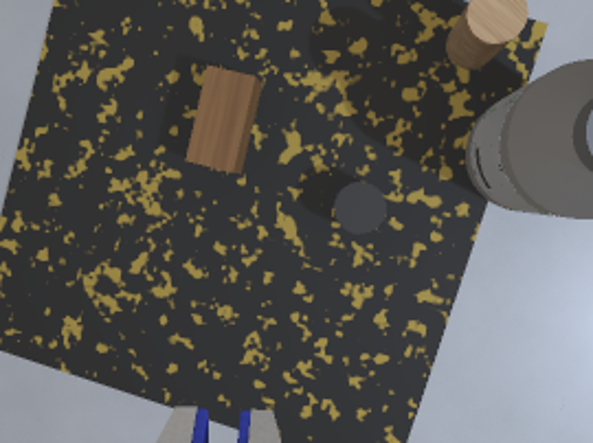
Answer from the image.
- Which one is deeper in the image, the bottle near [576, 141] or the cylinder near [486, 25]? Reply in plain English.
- The cylinder is the farther one.
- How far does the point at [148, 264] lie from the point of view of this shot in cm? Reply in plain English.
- It's 36.1 cm away.
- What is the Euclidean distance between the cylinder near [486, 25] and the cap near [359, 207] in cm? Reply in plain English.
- Roughly 9.9 cm in a straight line.
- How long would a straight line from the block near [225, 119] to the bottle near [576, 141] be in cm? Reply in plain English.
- It's about 16.8 cm.
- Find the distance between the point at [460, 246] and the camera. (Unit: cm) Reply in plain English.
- That's 34.8 cm.
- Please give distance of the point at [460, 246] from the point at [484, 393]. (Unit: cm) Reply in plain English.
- Roughly 8.1 cm in a straight line.
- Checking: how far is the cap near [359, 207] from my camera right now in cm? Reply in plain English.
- Roughly 32.3 cm.
